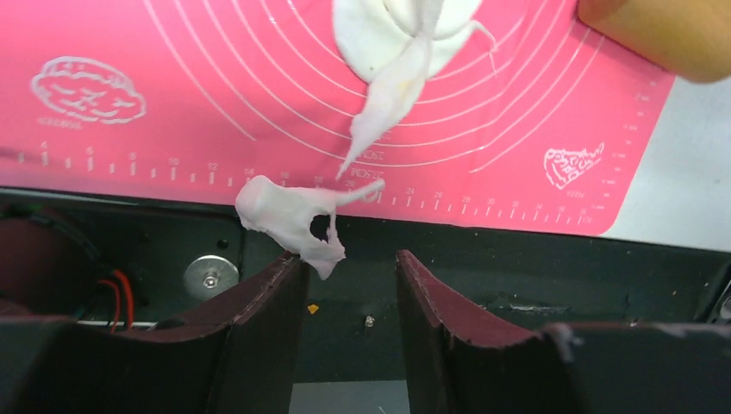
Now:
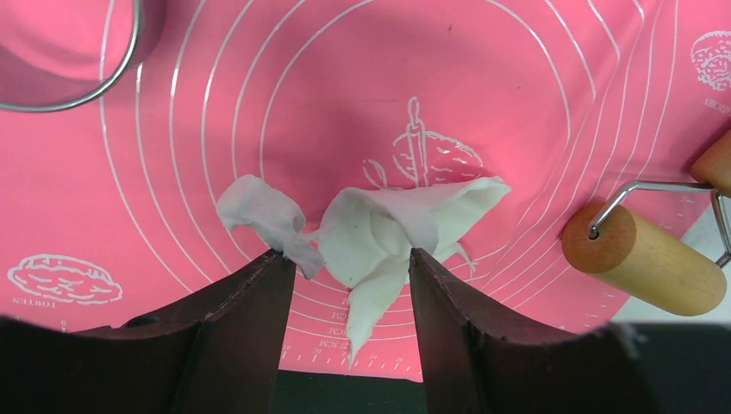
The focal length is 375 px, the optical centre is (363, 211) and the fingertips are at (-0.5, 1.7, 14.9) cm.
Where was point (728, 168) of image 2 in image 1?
out of view
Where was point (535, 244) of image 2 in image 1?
[554, 24]
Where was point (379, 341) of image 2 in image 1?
[413, 166]
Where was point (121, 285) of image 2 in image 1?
[144, 95]
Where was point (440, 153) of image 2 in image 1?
out of view
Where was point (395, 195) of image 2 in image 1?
out of view
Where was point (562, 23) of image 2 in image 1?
out of view
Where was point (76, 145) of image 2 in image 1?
out of view
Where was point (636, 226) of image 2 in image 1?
out of view
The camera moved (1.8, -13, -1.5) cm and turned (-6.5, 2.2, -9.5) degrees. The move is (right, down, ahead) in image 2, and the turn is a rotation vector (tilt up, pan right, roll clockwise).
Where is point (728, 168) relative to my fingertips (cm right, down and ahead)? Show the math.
Match in image 1: out of view, so can't triangulate
Estimated depth ≈ 18.6 cm
Right of the camera ≈ 18.4 cm
Down from the camera ≈ -2.2 cm
Offset = (right, down, depth) - fingertips = (18.4, -2.2, 18.6) - (-0.5, 1.7, 14.9) = (18.9, -3.9, 3.7) cm
Between the fingers? no
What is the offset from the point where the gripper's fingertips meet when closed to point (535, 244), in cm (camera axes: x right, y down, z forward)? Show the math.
Match in image 1: (554, 24)
Lens distortion: small
Corrected for the turn = (554, 24) rotated by (6.5, -2.2, 9.5) degrees = (580, 8)
Shift in y = 8 - 244 = -236 px
Pixels from centre = 8 - 211 = -203 px
Depth = (focal length * move down - pixels from centre * move ahead) / shift = (375 * (-13) - (-203) * (-1.5)) / (-236) = (-4875 - 304.5) / (-236) = -5179.5 / (-236) = 21.9 cm
Right of the camera = (x - centre x) * depth / focal length = (535 - 363) * 21.9 / 375 = 10.0 cm
Down from the camera = (y - centre y) * depth / focal length = (244 - 211) * 21.9 / 375 = 1.9 cm
Offset = (right, down, depth) - fingertips = (10.0, 1.9, 21.9) - (-0.5, 1.7, 14.9) = (10.5, 0.2, 7.0) cm
Between the fingers? no
